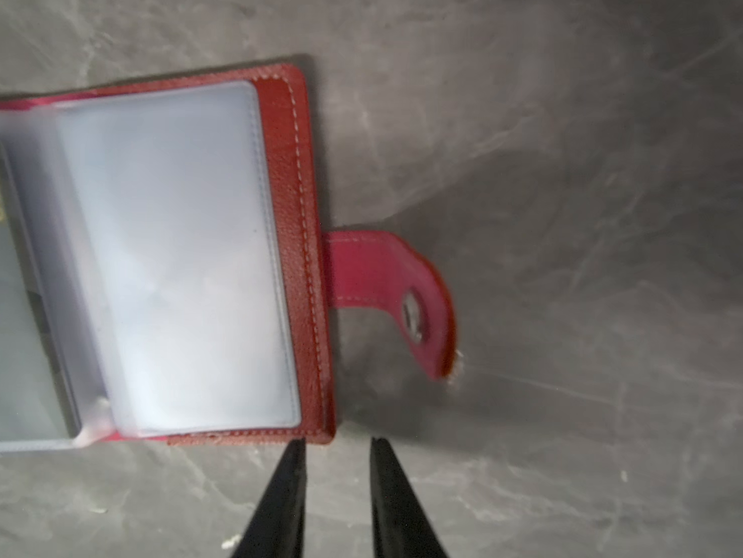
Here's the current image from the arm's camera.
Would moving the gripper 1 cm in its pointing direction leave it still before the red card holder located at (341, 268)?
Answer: yep
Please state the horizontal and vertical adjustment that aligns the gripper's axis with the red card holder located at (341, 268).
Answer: 0.3 cm to the right / 4.2 cm up
